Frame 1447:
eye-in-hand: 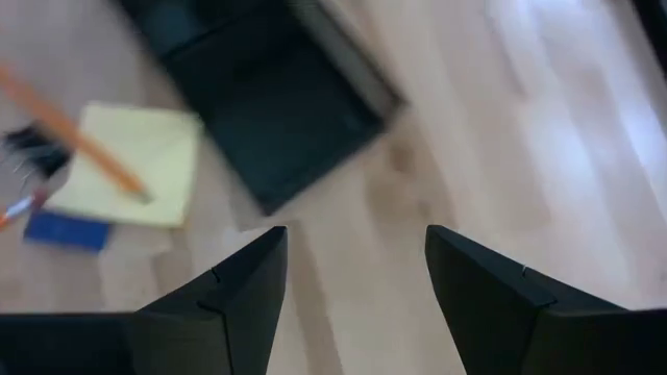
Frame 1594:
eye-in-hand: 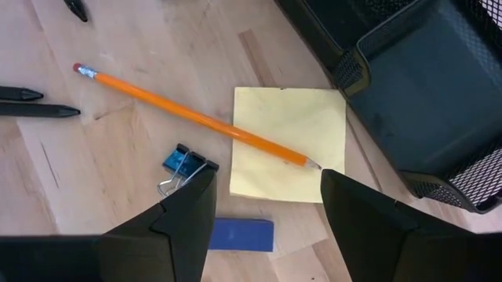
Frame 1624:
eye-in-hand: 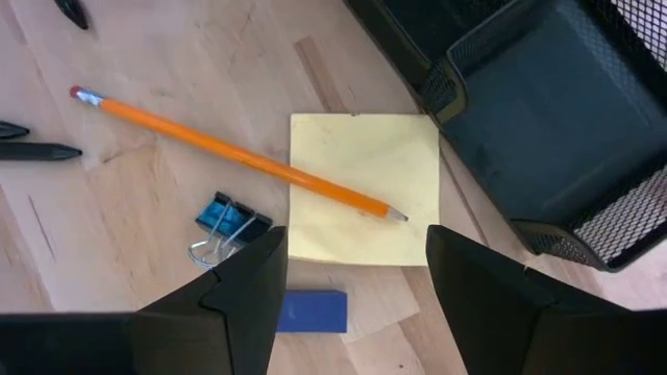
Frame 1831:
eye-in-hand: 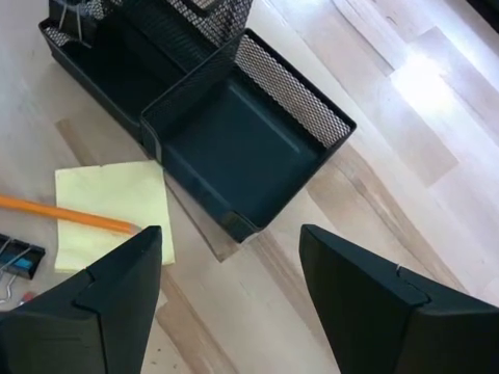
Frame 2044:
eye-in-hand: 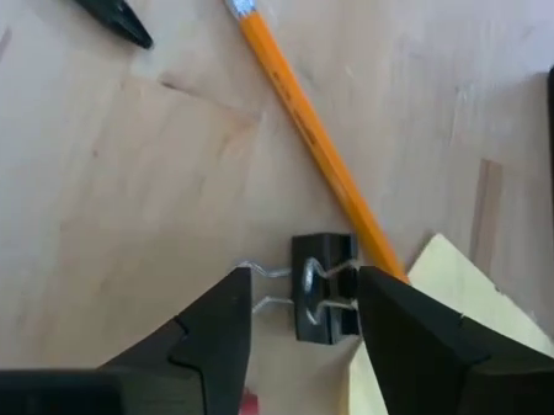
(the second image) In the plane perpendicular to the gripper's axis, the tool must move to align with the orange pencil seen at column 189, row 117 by 52 mm left and 8 mm up.
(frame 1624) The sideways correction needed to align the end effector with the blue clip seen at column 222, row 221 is 65 mm left.
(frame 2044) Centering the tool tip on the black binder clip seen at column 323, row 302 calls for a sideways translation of 4 mm right.
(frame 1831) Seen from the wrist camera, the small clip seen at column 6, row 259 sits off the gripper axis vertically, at 63 mm down.
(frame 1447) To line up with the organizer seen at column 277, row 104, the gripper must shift left.
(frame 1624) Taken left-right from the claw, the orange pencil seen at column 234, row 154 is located 60 mm left.
